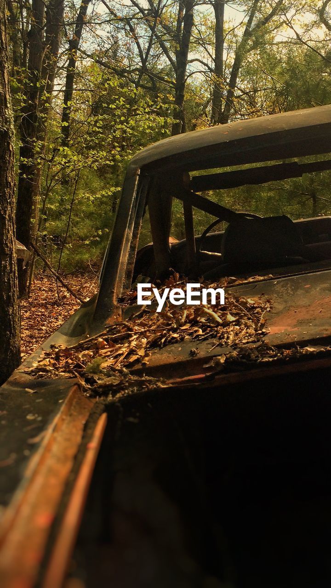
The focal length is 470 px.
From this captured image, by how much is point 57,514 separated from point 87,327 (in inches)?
58.1

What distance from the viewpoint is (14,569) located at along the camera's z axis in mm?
624

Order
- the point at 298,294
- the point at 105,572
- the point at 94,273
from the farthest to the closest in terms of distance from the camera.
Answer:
the point at 94,273 → the point at 298,294 → the point at 105,572

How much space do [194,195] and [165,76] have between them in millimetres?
14087

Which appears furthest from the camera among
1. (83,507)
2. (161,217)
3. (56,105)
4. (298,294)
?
(56,105)

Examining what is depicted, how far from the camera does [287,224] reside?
2.94 m

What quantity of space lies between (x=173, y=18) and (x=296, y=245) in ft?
58.3

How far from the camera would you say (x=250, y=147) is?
2.62 m

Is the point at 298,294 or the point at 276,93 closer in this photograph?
the point at 298,294

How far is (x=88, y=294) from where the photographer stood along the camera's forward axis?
968 cm

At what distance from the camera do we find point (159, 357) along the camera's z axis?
5.47 feet

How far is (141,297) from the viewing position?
2.39m

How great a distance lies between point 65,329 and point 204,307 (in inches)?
30.5

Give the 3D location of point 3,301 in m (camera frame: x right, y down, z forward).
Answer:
(-1.31, 0.06, 3.81)

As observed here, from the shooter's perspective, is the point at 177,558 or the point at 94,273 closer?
the point at 177,558

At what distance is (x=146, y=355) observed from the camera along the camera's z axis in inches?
67.2

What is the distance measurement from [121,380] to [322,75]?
1027cm

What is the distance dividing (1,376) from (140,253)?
1507 millimetres

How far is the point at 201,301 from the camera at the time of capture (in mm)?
2232

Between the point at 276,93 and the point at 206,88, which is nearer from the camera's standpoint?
the point at 276,93

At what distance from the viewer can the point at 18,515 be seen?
752 millimetres

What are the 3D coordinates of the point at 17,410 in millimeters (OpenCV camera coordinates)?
(-424, 334, 1354)

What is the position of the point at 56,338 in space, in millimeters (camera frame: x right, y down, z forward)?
(-517, 210, 2234)
